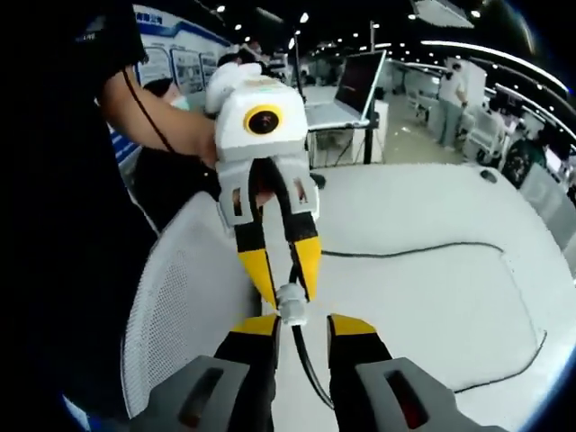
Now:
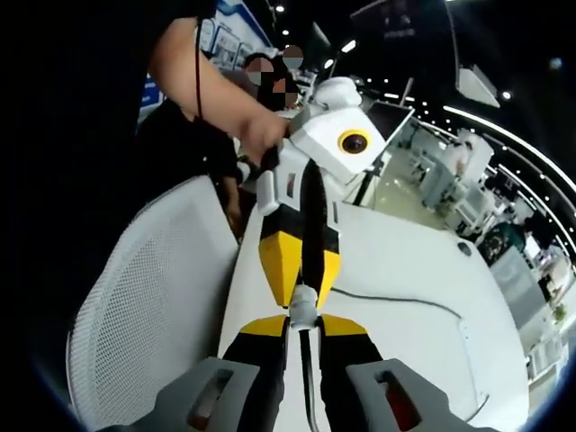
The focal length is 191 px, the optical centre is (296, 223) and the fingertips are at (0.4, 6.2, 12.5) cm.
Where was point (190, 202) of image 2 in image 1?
[196, 221]
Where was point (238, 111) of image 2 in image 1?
[187, 133]
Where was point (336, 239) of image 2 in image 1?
[309, 222]
